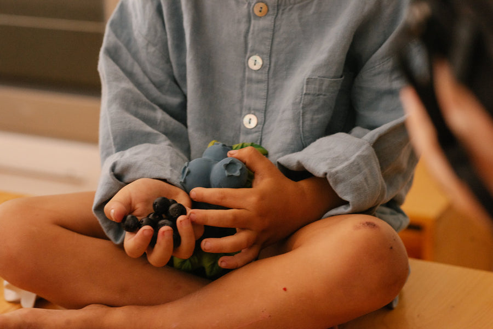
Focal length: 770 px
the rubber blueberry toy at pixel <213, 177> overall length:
10.4 centimeters
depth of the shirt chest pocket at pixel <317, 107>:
67.8 centimeters
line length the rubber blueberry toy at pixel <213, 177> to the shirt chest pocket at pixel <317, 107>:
13.3 centimeters
